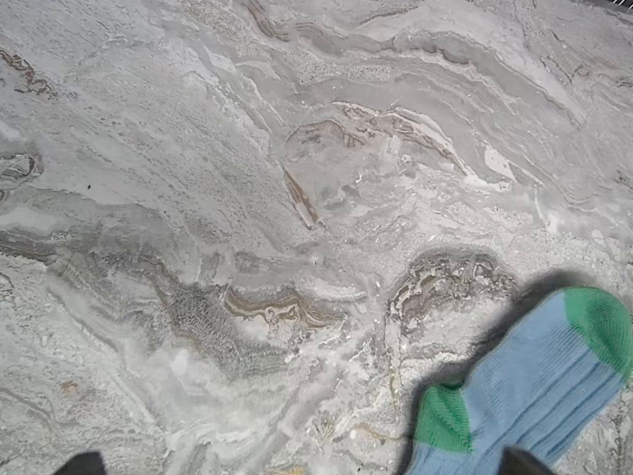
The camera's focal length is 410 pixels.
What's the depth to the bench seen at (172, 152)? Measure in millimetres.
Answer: It's roughly 307 millimetres from the lens.
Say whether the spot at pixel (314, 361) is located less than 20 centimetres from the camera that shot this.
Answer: No.
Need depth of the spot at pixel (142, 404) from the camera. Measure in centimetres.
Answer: Depth: 25.2 centimetres.
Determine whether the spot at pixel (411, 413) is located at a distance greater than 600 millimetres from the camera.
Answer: No.
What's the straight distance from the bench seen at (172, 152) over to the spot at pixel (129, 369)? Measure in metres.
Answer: Close to 0.146 metres.
